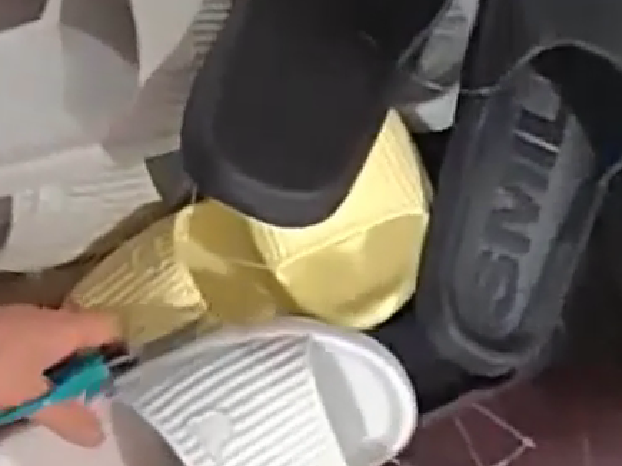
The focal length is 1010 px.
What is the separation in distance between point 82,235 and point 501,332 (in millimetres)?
245

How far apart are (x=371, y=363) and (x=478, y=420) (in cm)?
11.9

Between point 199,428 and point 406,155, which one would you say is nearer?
point 199,428

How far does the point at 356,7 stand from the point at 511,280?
169 millimetres

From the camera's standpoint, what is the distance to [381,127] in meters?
0.54

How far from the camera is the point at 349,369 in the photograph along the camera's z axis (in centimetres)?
54.3

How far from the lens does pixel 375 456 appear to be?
22.01 inches

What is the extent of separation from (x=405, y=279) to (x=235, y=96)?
141mm

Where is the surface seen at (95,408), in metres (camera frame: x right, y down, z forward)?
(-0.113, 0.092, 0.520)

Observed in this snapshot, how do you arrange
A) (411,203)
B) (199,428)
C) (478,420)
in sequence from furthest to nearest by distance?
(478,420)
(411,203)
(199,428)

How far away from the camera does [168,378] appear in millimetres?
516

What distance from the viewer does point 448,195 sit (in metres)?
0.56

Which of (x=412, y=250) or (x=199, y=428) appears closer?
(x=199, y=428)

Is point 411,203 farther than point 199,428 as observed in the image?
Yes

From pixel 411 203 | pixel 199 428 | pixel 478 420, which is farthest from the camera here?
pixel 478 420

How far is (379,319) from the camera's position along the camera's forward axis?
0.56 metres

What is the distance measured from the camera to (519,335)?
0.55 metres

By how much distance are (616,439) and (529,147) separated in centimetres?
19.3

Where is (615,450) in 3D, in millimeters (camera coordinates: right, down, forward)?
(183, 133, 641)

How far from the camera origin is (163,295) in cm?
55.2

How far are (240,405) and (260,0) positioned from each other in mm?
209

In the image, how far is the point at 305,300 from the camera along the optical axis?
1.892ft

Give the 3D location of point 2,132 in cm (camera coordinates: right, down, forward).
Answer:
(-16.0, -5.3, 51.1)
